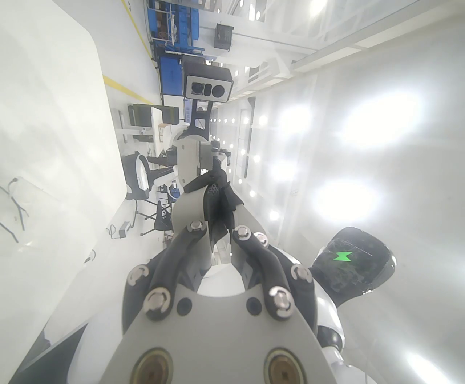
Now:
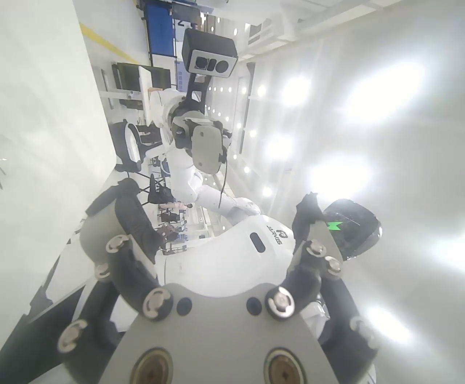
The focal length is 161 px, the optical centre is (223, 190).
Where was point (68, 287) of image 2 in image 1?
[67, 324]
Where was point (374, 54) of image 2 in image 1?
[365, 86]
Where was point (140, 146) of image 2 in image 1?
[149, 175]
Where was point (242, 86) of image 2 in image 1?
[244, 117]
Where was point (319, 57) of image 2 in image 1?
[314, 90]
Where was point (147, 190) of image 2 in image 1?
[154, 217]
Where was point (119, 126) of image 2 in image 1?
[131, 158]
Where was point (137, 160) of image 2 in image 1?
[146, 188]
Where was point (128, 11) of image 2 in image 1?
[144, 63]
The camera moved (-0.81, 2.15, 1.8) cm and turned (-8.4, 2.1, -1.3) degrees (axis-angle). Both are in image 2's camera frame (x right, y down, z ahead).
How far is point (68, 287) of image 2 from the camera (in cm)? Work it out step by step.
Match in image 1: (67, 324)
Lens distortion: small
Corrected for the turn = (67, 324) rotated by (8.4, -2.1, 1.3) degrees = (69, 289)
Parallax in y = 289 - 287 = 2 px, too small to triangulate
Estimated depth ~ 131.1 cm
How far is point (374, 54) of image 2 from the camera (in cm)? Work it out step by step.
Match in image 1: (365, 86)
Lens distortion: small
Corrected for the turn = (365, 86) rotated by (8.4, -2.1, 1.3) degrees = (373, 57)
Parallax in y = 57 - 54 = 3 px, too small to triangulate
Estimated depth ~ 315.0 cm
